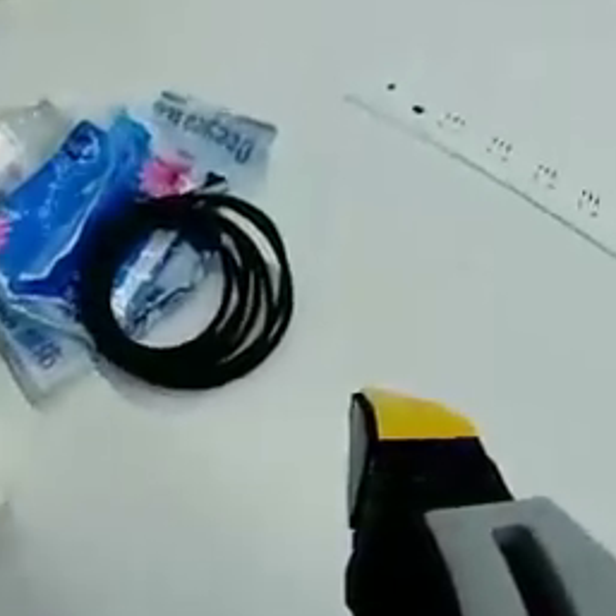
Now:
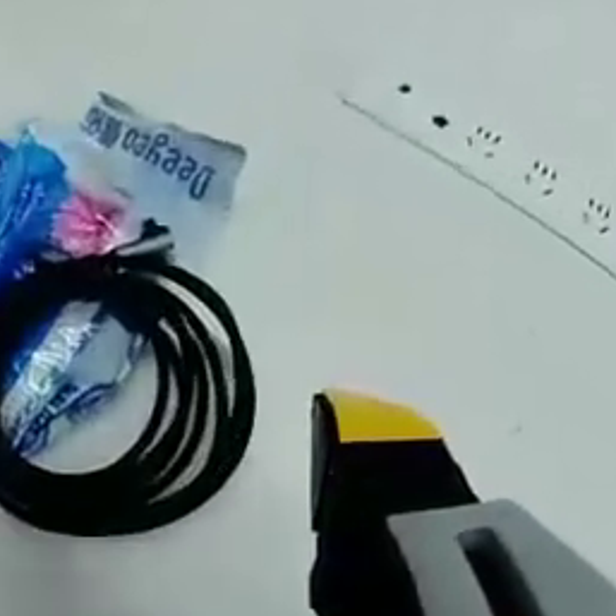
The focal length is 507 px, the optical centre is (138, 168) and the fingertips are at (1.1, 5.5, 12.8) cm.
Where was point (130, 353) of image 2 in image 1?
[201, 265]
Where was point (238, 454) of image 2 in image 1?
[282, 330]
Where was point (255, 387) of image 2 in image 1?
[292, 284]
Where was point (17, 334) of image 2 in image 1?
[118, 254]
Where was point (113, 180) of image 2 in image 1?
[181, 148]
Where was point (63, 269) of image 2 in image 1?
[148, 208]
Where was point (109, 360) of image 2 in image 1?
[185, 271]
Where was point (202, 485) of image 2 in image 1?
[257, 350]
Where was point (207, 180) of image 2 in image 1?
[248, 150]
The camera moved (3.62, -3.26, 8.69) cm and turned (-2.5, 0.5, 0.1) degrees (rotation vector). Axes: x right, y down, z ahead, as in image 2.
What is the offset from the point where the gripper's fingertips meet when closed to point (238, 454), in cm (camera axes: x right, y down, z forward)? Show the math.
Same point in image 1: (282, 330)
Lens distortion: too large to triangulate
Depth ≈ 15.4 cm
Right of the camera ≈ 3.5 cm
Down from the camera ≈ 10.0 cm
Offset = (right, down, depth) − fingertips = (3.5, 10.0, 15.4) − (1.1, 5.5, 12.8) = (2.4, 4.5, 2.6) cm
If I closed now, would that point be between the fingertips? no
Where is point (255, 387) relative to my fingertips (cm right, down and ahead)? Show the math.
Same point in image 1: (292, 284)
Lens distortion: too large to triangulate
Depth ≈ 18.0 cm
Right of the camera ≈ 4.6 cm
Down from the camera ≈ 8.5 cm
Offset = (right, down, depth) − fingertips = (4.6, 8.5, 18.0) − (1.1, 5.5, 12.8) = (3.5, 3.0, 5.2) cm
If I closed now, would that point be between the fingertips? no
